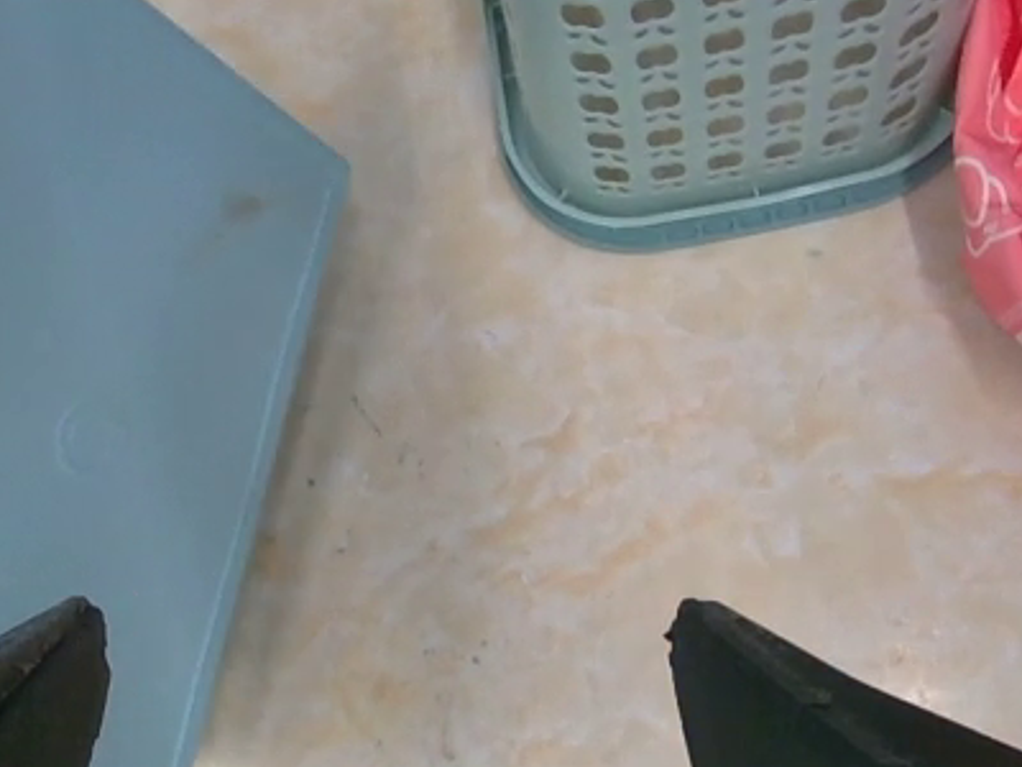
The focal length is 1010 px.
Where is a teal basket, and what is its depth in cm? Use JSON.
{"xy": [721, 37], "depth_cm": 33.0}
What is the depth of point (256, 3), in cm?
51.5
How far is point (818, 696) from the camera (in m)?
0.103
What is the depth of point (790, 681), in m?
0.109
